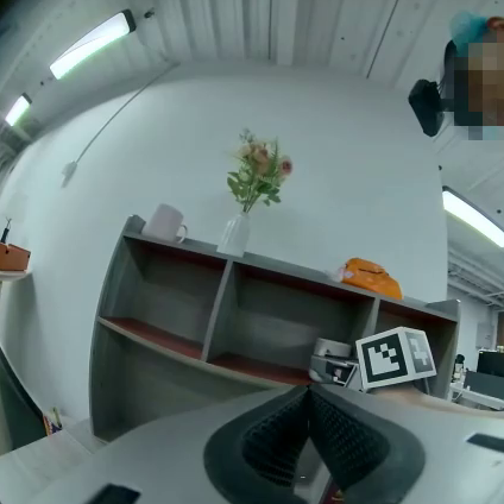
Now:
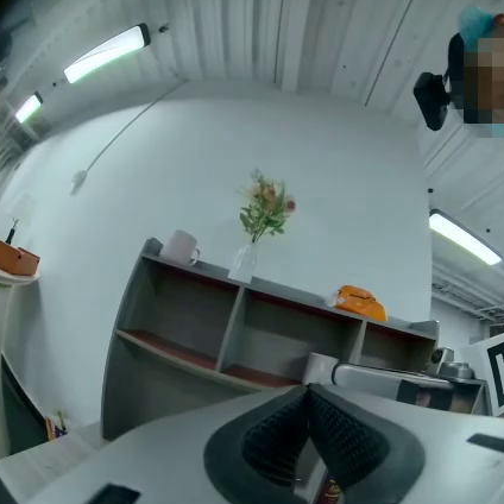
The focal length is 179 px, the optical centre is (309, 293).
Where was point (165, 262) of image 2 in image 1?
[148, 239]
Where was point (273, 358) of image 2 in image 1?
[272, 345]
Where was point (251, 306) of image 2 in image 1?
[244, 285]
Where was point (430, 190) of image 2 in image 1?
[440, 167]
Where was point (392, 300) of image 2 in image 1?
[407, 277]
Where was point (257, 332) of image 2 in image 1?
[252, 315]
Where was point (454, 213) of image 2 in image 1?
[464, 191]
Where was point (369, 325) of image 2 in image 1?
[382, 303]
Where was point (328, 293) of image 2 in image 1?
[334, 268]
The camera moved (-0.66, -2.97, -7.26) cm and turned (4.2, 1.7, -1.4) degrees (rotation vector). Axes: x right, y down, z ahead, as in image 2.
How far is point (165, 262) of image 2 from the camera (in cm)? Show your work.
In image 1: (148, 239)
Lens distortion: too large to triangulate
Depth ≈ 39.2 cm
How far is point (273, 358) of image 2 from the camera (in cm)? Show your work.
In image 1: (272, 345)
Lens distortion: small
Corrected for the turn = (272, 345) rotated by (-4.2, -1.7, 1.4) degrees = (264, 359)
Shift in x = 264 - 273 = -9 px, too small to triangulate
Depth ≈ 50.7 cm
